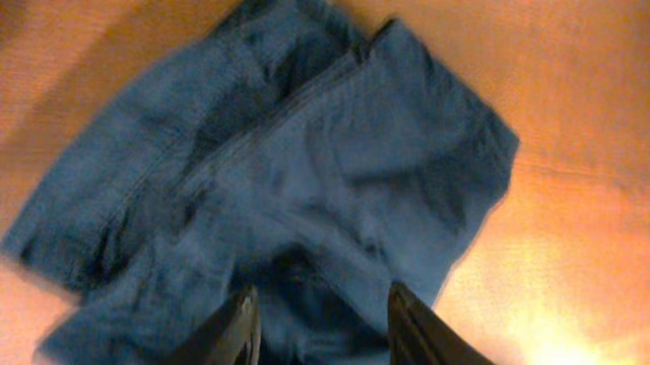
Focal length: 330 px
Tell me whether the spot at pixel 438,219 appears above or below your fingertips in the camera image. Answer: above
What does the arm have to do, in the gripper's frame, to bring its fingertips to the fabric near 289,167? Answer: 1.1 in to the left; 1.1 in down; 6.3 in forward
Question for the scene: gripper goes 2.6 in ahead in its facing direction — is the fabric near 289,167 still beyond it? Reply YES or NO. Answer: YES
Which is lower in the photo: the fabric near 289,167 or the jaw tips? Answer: the jaw tips
